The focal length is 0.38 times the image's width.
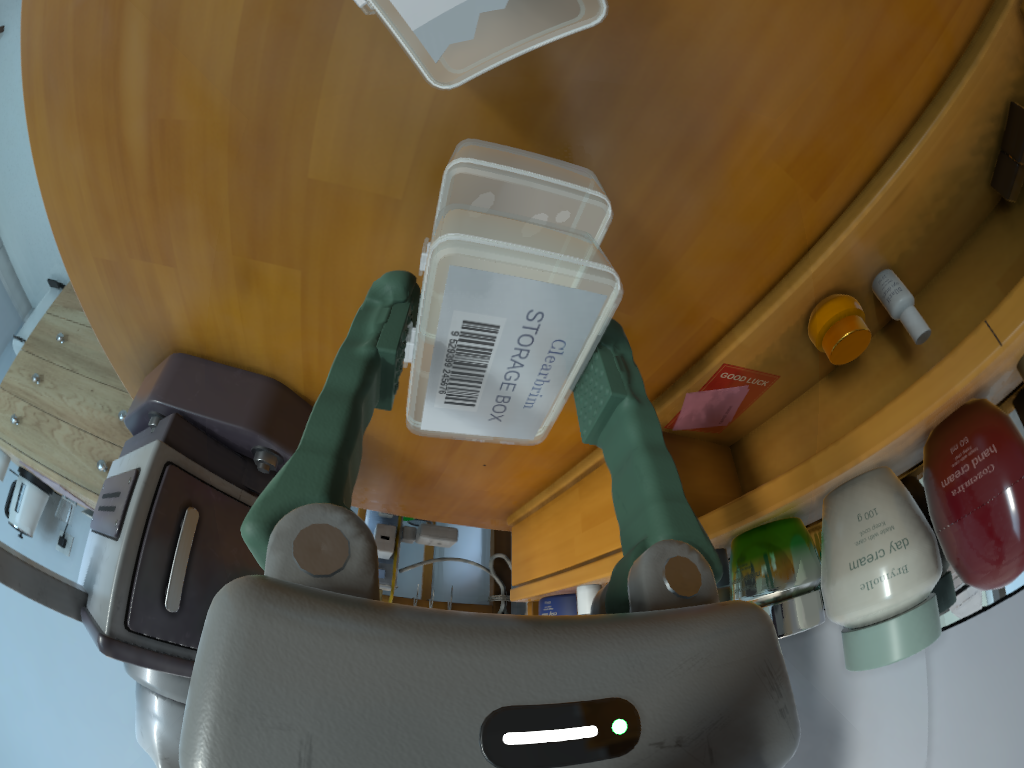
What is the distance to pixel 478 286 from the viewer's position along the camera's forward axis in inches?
3.92

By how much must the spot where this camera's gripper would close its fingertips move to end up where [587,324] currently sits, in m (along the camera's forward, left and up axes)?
(-0.022, -0.027, -0.001)

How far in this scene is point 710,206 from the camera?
0.146 m

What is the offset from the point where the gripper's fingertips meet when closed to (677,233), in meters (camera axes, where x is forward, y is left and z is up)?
(0.025, -0.081, 0.051)

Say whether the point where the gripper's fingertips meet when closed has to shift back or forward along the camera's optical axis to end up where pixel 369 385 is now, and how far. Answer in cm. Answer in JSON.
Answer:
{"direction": "back", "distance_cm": 4.7}

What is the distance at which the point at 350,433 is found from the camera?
7.4 centimetres

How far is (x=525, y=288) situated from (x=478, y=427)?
61 millimetres

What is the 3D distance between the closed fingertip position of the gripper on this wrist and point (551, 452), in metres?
0.209

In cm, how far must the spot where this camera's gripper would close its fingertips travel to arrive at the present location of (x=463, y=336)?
2.5

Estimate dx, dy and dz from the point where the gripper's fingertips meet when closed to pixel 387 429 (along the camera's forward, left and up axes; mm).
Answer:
(161, 93, -54)

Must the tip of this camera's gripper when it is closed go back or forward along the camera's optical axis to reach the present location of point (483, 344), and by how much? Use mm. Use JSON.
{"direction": "back", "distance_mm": 20}

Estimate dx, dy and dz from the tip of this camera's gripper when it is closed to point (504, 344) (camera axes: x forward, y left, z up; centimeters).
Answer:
(-1.9, -0.3, -0.7)

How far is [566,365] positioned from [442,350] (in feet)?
0.129

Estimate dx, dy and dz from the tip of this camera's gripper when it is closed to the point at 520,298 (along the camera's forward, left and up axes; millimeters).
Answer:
(-31, -7, 5)

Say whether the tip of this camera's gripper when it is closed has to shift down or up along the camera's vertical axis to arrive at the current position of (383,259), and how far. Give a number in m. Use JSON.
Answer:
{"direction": "up", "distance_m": 0.041}

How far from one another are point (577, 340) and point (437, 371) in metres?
0.044

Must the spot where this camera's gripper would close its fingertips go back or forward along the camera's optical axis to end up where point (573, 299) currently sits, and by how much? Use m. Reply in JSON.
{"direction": "back", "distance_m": 0.029}

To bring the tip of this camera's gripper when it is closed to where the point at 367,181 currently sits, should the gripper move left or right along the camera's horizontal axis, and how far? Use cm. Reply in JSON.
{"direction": "left", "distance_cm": 5.5}

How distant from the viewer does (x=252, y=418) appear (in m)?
0.219

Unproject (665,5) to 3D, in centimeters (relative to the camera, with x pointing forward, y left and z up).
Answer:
(8.0, -5.2, 12.8)
